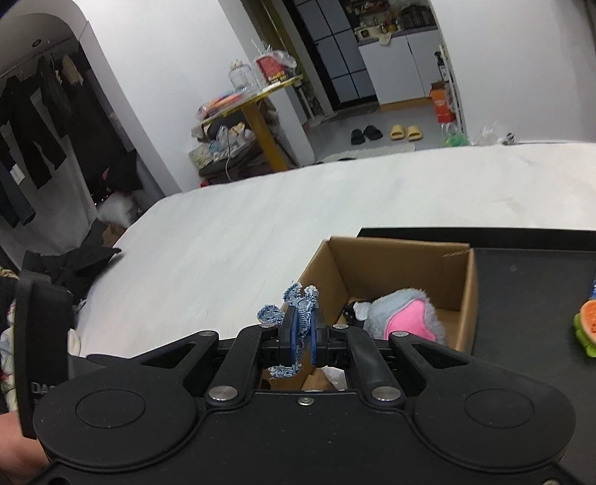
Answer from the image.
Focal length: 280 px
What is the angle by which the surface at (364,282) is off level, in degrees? 86°
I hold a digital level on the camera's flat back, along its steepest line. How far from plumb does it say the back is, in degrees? 32°
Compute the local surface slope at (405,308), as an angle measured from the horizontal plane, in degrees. 11°
